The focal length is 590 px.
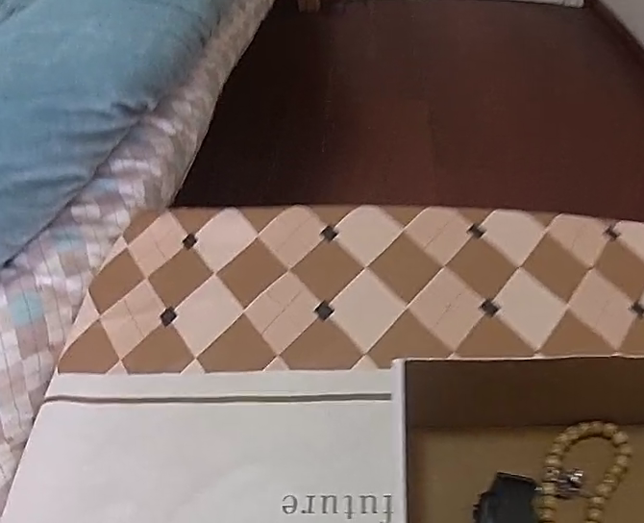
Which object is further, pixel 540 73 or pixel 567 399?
pixel 540 73

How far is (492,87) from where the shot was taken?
158.5cm

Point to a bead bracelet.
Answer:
(585, 498)

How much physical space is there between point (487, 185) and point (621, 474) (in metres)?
1.019

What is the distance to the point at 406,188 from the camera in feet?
4.162

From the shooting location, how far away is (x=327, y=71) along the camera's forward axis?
5.578 ft

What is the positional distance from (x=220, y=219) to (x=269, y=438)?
0.224 meters

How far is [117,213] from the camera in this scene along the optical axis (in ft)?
1.826

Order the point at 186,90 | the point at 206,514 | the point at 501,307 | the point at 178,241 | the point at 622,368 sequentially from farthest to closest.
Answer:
the point at 186,90
the point at 178,241
the point at 501,307
the point at 206,514
the point at 622,368

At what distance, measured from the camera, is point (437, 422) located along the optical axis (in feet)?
1.132

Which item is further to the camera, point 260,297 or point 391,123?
point 391,123

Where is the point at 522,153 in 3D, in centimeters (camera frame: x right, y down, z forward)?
(47.0, -27.3, 134.8)

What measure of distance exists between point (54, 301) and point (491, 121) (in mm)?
1248

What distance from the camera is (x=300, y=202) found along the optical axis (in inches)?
49.74

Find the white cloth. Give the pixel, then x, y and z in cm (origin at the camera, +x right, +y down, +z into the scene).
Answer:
(193, 479), at (-8.2, 13.2, 34.3)

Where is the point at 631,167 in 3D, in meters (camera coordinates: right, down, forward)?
(0.743, -0.260, 1.301)

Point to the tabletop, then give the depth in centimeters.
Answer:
(269, 267), 46.9 centimeters

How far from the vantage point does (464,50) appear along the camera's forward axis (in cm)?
177.5

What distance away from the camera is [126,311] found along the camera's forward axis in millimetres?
452

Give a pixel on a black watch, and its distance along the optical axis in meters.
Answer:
[506,522], 0.253 meters

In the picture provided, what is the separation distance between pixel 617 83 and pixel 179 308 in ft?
5.425
